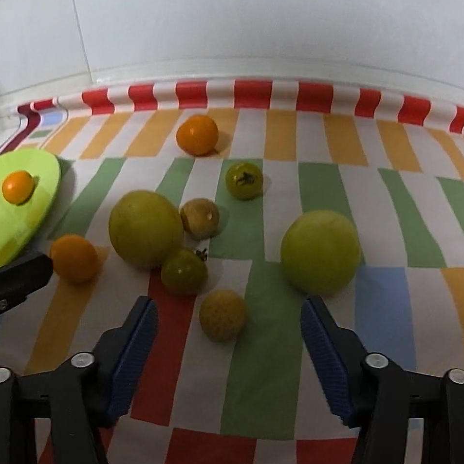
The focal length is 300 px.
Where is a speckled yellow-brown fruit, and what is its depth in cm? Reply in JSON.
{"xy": [223, 310], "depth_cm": 14.9}
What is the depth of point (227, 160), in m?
0.275
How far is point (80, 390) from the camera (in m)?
0.061
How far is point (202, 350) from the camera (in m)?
0.154
